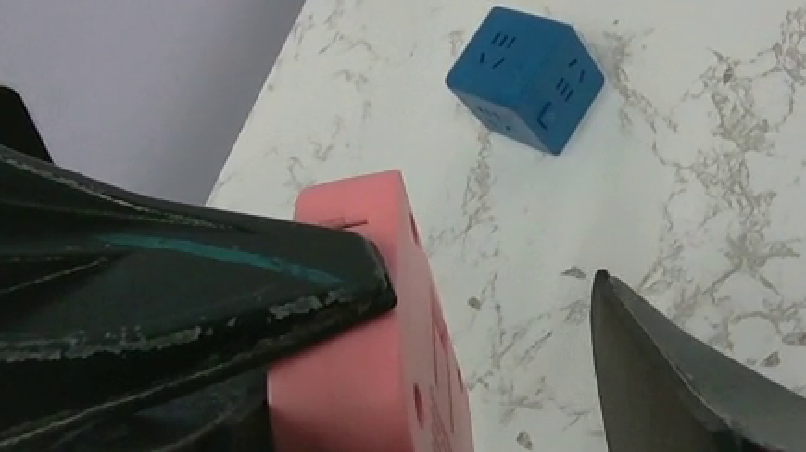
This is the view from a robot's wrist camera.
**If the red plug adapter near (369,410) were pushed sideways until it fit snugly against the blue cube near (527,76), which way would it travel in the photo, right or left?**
right

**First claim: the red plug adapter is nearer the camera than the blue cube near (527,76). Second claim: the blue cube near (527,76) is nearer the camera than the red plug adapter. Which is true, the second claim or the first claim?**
the first claim

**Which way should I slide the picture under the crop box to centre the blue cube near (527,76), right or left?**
left

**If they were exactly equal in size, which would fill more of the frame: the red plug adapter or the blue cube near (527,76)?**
the red plug adapter

